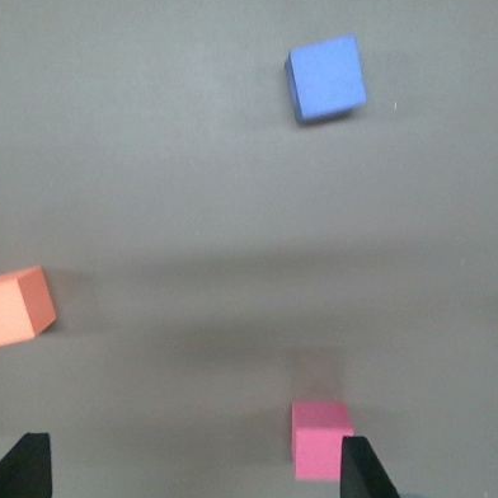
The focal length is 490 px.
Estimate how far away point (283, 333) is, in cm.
54.6
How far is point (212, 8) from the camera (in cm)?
47.9
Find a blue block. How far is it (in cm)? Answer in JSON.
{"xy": [324, 76], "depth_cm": 43.1}
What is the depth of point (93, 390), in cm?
57.1
